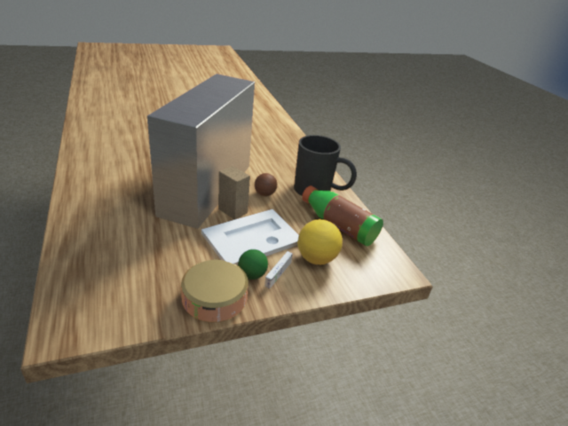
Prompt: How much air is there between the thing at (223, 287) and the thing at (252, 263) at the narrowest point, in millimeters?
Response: 4 millimetres.

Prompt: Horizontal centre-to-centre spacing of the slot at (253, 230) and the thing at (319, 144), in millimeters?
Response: 189 millimetres.

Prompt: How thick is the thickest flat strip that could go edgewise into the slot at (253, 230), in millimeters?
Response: 32 millimetres.

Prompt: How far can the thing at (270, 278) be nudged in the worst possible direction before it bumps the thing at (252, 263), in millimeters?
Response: 5 millimetres.

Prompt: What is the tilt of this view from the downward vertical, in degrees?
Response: 55°.

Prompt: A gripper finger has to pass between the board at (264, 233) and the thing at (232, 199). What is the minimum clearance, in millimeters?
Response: 9 millimetres.

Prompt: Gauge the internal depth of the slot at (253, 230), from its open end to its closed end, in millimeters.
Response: 8 millimetres.

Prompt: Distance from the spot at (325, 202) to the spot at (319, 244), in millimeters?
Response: 125 millimetres.

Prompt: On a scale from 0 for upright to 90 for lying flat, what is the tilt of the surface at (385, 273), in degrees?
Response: 90°.

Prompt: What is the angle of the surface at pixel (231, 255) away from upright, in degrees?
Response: 90°.

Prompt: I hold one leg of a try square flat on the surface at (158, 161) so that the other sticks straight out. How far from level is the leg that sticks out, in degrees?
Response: 0°.

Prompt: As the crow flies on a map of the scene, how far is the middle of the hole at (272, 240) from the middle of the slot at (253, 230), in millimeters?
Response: 38 millimetres.

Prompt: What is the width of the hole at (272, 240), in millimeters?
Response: 20 millimetres.

